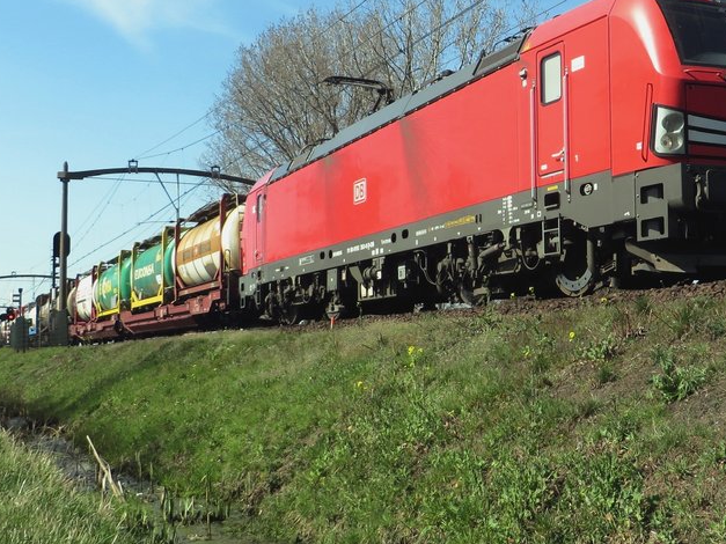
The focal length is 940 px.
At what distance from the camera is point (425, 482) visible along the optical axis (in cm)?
773

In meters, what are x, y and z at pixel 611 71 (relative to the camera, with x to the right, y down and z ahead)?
(2.72, -2.20, 9.99)

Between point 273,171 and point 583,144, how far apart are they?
1236 cm

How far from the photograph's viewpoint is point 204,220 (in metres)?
28.2

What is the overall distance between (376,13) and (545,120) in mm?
25192

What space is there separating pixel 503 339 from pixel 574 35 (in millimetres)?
3835

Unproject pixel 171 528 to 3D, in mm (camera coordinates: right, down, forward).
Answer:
(-1718, 2333, 8790)

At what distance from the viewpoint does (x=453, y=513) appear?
22.9 feet

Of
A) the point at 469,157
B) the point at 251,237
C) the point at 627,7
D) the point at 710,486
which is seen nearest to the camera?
the point at 710,486

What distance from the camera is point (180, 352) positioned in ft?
60.2

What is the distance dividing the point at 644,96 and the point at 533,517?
5064mm

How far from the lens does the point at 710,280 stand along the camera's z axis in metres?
10.3

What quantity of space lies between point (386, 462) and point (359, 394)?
1.91 metres

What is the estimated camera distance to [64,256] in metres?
32.4

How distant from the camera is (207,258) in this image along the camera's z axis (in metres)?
26.2

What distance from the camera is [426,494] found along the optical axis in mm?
7510

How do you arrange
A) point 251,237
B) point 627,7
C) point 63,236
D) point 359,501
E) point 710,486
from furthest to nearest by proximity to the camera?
point 63,236 → point 251,237 → point 627,7 → point 359,501 → point 710,486

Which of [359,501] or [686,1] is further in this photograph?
[686,1]

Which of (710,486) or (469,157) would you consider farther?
(469,157)

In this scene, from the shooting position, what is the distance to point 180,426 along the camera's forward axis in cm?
1346

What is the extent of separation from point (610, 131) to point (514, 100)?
2011 millimetres

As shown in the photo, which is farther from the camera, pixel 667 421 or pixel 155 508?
pixel 155 508

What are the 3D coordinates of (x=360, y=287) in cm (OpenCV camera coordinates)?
(-2, 28, 1684)
